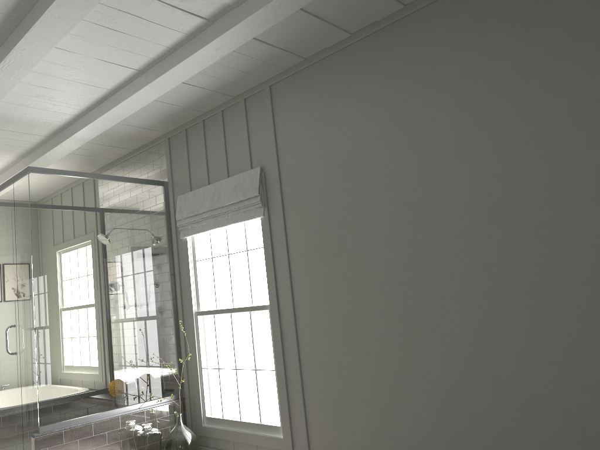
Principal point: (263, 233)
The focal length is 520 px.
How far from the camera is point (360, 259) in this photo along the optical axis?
10.4 ft

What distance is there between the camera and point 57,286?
383cm

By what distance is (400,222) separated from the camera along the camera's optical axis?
2.97 metres

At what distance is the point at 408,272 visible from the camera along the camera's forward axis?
293 cm

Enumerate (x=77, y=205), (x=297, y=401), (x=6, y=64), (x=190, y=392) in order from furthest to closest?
(x=190, y=392) → (x=77, y=205) → (x=297, y=401) → (x=6, y=64)

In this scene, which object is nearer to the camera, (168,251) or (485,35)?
(485,35)

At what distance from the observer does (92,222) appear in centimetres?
412

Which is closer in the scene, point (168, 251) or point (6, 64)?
point (6, 64)

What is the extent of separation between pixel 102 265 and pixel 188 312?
800 millimetres

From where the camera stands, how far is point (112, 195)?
4.28 meters

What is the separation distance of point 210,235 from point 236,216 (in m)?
0.43

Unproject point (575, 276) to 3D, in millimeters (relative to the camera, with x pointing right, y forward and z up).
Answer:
(1407, 2336, -195)

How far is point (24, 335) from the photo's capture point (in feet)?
12.5

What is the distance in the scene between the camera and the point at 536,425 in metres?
2.44

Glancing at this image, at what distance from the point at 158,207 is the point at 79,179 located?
74 centimetres

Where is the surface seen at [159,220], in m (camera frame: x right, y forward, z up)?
(-0.92, 4.56, 0.12)

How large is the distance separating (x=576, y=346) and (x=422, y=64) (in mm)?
1646

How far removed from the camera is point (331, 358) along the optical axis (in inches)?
130

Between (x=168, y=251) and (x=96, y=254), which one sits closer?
(x=96, y=254)

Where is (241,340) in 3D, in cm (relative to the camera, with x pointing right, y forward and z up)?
(-17, 393, -81)

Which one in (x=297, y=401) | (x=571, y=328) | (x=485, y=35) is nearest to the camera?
(x=571, y=328)

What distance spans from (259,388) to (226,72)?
226 cm

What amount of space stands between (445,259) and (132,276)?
256 cm
